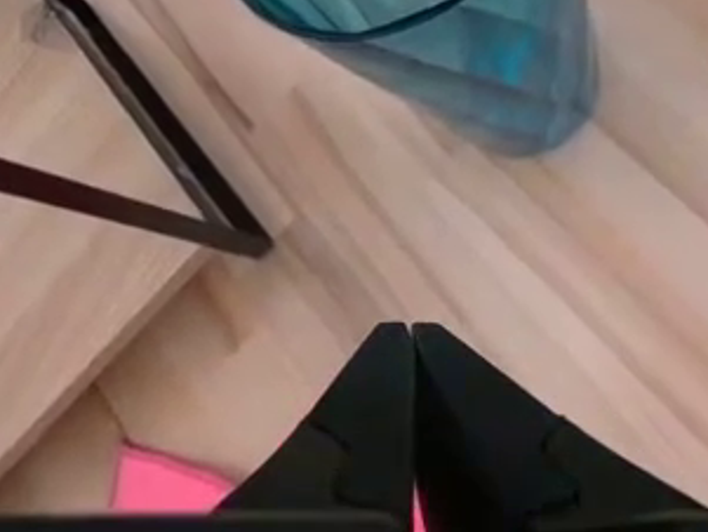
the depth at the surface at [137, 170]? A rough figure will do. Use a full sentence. The distance between the lens and the surface at [137, 170] is 13 inches.
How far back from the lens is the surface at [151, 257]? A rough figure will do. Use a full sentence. The camera's distance to the surface at [151, 257] comes out to 13 inches.
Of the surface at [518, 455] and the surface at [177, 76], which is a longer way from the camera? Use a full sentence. Between the surface at [518, 455] and the surface at [177, 76], the one lying at greater depth is the surface at [177, 76].
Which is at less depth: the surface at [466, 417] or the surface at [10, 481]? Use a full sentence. Checking the surface at [466, 417] against the surface at [10, 481], the one with less depth is the surface at [466, 417].
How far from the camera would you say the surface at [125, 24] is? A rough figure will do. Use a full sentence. By my estimate, the surface at [125, 24] is 16 inches from the camera.
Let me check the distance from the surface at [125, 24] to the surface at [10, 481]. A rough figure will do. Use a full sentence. The Euclidean distance from the surface at [125, 24] to the surface at [10, 481] measures 10 inches.
